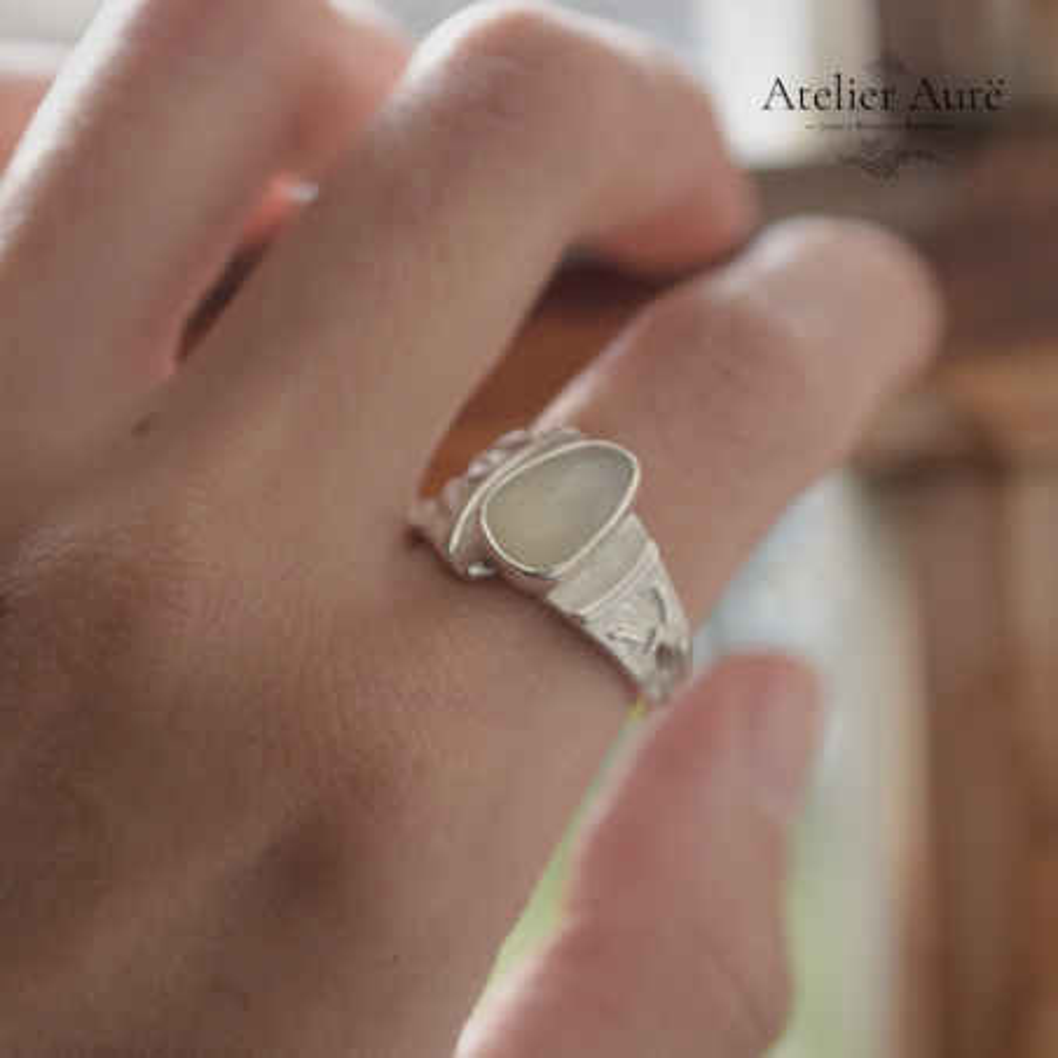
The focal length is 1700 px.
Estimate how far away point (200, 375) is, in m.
0.116
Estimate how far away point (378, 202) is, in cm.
11.9
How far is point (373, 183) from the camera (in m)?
0.119
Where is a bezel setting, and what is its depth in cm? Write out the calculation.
Position in the image: (586, 551)
Endpoints: (497, 572), (630, 452)
Size in pixels = sqrt((630 - 497)^2 + (572 - 452)^2) = 179 px
True size: about 1.2 cm
Distance from the camera = focal length * true size / size in pixels = 1700 * 1.2 / 179 = 11.4 cm
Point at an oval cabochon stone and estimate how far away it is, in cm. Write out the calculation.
Position in the image: (558, 504)
Endpoints: (495, 546), (630, 457)
Size in pixels = sqrt((630 - 495)^2 + (546 - 457)^2) = 162 px
True size: about 1.1 cm
Distance from the camera = focal length * true size / size in pixels = 1700 * 1.1 / 162 = 11.5 cm
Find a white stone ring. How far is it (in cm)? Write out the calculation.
Position in the image: (567, 546)
Endpoints: (476, 459), (689, 658)
Size in pixels = sqrt((689 - 476)^2 + (658 - 459)^2) = 291 px
True size: about 2.0 cm
Distance from the camera = focal length * true size / size in pixels = 1700 * 2.0 / 291 = 11.7 cm
